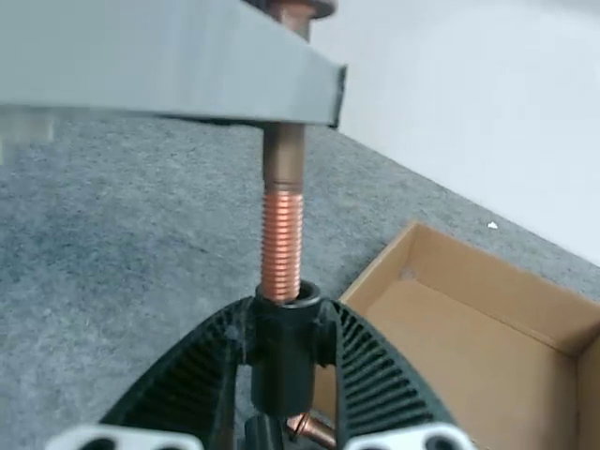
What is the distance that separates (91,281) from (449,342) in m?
0.247

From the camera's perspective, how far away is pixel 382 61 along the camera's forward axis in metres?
0.510

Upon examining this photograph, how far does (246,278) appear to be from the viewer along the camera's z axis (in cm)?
31.2

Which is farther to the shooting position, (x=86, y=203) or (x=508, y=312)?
(x=86, y=203)

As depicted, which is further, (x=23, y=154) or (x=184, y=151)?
(x=184, y=151)

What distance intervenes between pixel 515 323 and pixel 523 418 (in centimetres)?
7.9

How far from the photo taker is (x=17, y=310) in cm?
25.4

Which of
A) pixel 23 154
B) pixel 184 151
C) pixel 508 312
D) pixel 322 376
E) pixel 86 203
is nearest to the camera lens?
pixel 322 376

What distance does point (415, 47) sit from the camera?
47.6 centimetres

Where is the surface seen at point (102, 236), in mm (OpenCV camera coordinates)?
(-158, 9, 322)

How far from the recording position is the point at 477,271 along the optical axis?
31.4 centimetres

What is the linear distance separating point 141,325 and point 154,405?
19.6cm

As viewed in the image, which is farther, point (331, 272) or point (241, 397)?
point (331, 272)

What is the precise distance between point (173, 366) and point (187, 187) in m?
0.328

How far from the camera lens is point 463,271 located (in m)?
0.319

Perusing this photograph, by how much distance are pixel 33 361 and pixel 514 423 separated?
0.275m

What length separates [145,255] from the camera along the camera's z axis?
12.34 inches

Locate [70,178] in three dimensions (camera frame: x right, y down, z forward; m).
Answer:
(-0.214, -0.042, 0.379)

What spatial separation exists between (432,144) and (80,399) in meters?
0.427

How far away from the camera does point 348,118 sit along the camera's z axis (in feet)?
1.879

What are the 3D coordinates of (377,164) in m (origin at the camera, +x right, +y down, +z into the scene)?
(0.083, -0.075, 0.524)

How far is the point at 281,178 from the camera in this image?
107 mm

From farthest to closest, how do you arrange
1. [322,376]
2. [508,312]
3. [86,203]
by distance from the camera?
1. [86,203]
2. [508,312]
3. [322,376]
